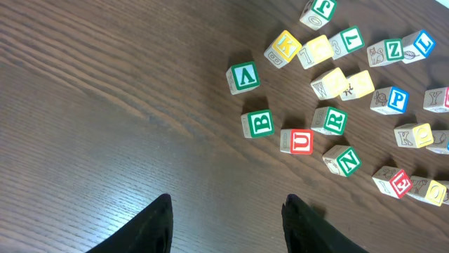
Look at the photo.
Input: Measured side to side, is the block @ (x=281, y=52) larger than 8 centimetres?
Output: Nope.
Input: distance from camera to the wooden cube @ (x=390, y=178)? [cm]
Output: 30.7
